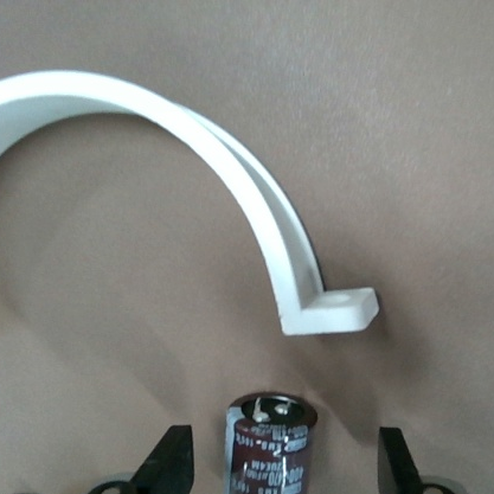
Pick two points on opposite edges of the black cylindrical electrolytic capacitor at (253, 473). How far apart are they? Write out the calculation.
Real span ~ 2.7 cm
Edges: (225, 472), (307, 477)
Span in pixels = sqrt((307 - 225)**2 + (477 - 472)**2) = 82 px
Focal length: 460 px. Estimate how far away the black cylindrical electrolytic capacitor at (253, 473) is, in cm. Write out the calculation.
Distance = focal length * real span / span in pixels = 460 * 2.7 / 82 = 15.1 cm
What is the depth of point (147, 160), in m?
0.162
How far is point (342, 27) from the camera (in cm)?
14.3
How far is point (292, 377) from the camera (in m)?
0.167
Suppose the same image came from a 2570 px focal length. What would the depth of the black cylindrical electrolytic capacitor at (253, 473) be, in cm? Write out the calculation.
Distance = focal length * real span / span in pixels = 2570 * 2.7 / 82 = 84.6 cm
